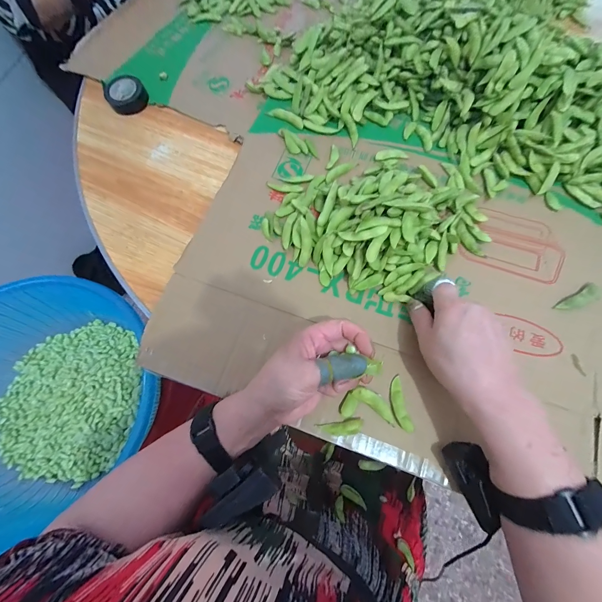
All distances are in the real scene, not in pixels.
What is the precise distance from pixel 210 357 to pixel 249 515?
0.184 meters

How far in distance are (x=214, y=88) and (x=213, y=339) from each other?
0.420 meters

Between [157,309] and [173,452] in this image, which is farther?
[157,309]

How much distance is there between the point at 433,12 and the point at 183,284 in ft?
1.651

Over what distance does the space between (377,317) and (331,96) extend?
33.1 cm

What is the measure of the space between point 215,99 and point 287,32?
185mm

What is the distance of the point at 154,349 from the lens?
32.7cm

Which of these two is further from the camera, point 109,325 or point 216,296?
point 109,325

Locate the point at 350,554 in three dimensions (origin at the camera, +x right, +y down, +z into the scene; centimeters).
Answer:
(6.0, 30.9, 34.4)

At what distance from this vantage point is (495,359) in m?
0.249

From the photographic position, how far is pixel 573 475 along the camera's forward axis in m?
0.202

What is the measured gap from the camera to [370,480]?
1.523 ft

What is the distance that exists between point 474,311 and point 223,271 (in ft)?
0.905

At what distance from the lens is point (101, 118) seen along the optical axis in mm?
446

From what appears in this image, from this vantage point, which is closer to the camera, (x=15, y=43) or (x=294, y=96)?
(x=294, y=96)

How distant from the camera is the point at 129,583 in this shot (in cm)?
19.2

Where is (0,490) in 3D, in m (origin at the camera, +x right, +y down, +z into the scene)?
(-0.519, 0.326, 0.487)

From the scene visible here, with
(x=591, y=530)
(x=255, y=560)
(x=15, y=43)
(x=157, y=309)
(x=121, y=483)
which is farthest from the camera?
(x=15, y=43)

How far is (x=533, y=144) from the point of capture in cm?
38.0

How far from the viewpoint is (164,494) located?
0.258 meters

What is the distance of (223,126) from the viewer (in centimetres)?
44.1

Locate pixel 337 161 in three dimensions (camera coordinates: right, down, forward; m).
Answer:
(0.052, -0.198, 0.402)

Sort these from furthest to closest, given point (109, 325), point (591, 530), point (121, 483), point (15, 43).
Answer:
point (15, 43) → point (109, 325) → point (121, 483) → point (591, 530)
